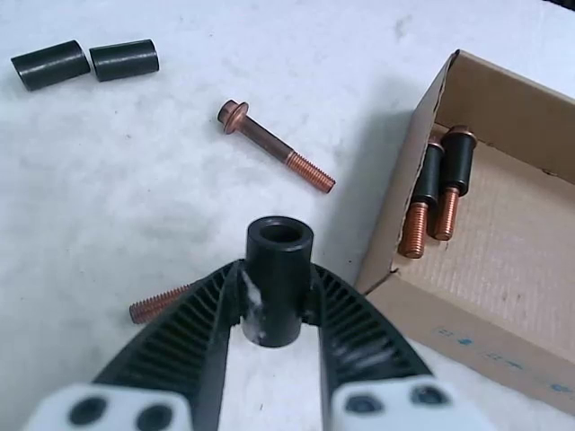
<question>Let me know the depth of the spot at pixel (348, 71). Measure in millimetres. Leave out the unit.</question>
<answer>276</answer>
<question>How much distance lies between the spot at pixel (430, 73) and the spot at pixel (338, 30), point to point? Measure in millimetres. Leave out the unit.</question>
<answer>73</answer>
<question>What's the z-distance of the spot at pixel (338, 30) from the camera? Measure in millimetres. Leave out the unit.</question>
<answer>294</answer>
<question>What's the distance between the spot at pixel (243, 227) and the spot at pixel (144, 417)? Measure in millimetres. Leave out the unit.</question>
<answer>140</answer>
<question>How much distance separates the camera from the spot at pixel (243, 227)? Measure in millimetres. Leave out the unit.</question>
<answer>207</answer>
